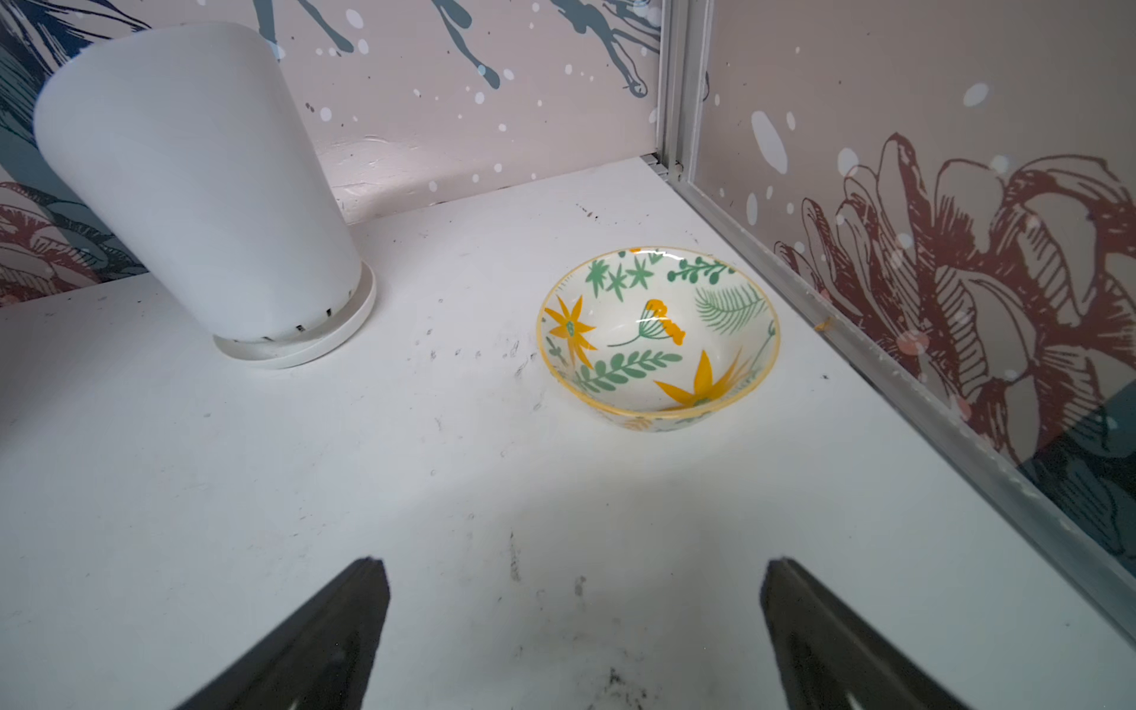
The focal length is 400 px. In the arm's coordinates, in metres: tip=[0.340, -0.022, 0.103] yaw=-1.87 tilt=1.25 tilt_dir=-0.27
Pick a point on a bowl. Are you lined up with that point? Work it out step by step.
Bowl: at (657, 323)
Spot straight below the gripper: (587, 661)
Offset right in the picture ≈ 0.050 m
Offset up in the picture ≈ 0.165 m
Picture right, in the arm's axes = (cos(yaw), sin(yaw)) = (cos(-1.87), sin(-1.87)) = (-0.295, -0.956)
Picture up, in the arm's axes = (-sin(yaw), cos(yaw)) = (0.956, -0.295)
Move = offset right · picture right + offset up · picture up = 0.050 · (-0.295, -0.956) + 0.165 · (0.956, -0.295) = (0.143, -0.096) m
Goal = tip + move = (0.340, -0.022) + (0.143, -0.096) = (0.483, -0.118) m
Length of the move = √(0.143² + (-0.096)²) = 0.172 m
Lined up (within 0.02 m)? 0.172 ≥ 0.02, so no
